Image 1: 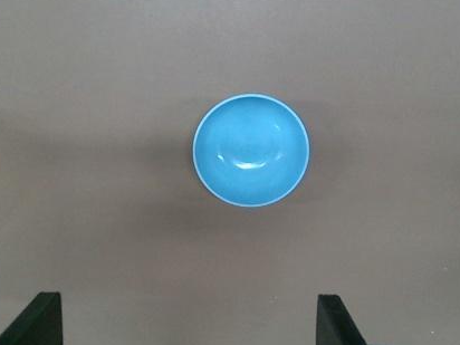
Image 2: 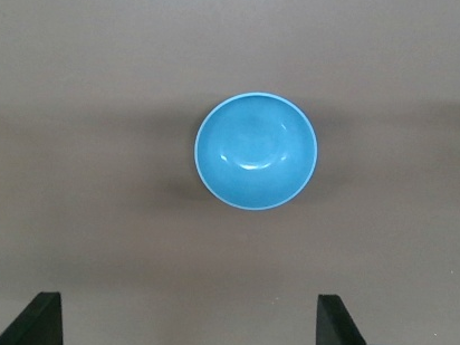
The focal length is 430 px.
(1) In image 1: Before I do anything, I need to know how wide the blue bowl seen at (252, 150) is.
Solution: 14.2 cm
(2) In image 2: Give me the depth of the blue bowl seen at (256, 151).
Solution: 52.6 cm
